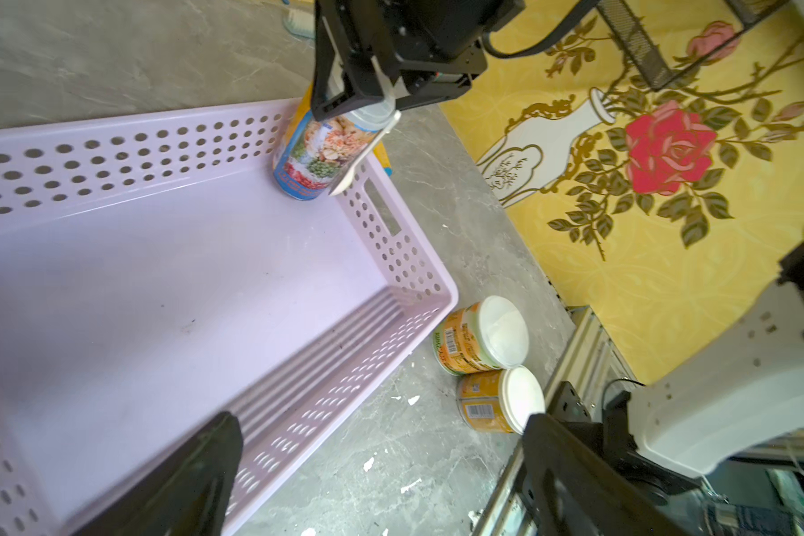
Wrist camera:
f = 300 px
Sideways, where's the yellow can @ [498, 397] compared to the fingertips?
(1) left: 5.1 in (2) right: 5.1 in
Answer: (2)
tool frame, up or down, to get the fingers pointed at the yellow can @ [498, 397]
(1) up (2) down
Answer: (2)
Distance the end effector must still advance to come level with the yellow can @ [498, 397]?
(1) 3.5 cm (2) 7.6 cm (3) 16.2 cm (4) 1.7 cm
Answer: (3)
